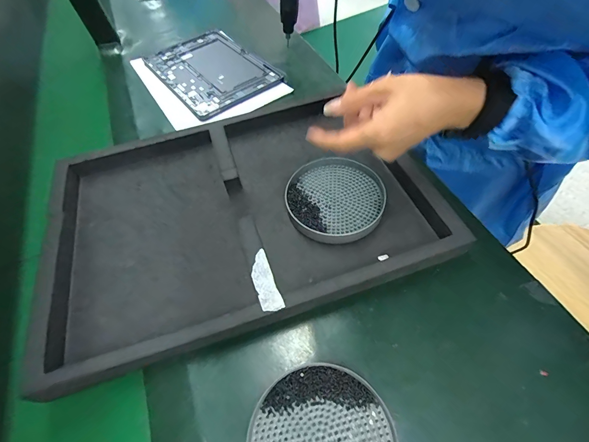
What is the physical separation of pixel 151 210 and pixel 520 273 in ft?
1.396

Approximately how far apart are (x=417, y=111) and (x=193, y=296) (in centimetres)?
28.0

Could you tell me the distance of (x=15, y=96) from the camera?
897 millimetres

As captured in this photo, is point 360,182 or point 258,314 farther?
point 360,182

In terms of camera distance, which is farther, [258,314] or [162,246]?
[162,246]

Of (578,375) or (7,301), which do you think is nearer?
(578,375)

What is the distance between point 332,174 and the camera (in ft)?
1.294

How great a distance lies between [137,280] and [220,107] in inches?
12.04

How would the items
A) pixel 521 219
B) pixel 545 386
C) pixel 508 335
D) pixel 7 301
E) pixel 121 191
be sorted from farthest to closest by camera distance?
pixel 7 301, pixel 521 219, pixel 121 191, pixel 508 335, pixel 545 386

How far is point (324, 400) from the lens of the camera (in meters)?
0.263

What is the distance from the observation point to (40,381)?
255 millimetres

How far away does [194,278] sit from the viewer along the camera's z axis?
33.7 centimetres

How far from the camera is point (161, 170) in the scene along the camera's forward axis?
424 millimetres

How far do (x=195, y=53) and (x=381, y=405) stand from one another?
0.661 meters

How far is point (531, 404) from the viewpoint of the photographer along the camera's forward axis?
26.1 cm

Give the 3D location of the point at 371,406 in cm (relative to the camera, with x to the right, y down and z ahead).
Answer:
(6.3, 15.3, 25.7)

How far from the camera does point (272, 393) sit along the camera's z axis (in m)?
0.264

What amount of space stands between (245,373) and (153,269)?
15.3 centimetres

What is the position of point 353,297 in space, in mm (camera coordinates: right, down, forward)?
(61, 79, 323)

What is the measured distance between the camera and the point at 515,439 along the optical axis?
0.249 metres

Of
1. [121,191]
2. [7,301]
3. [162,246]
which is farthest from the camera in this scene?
[7,301]

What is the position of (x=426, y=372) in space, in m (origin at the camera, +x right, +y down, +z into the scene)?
(0.121, 0.139, 0.287)
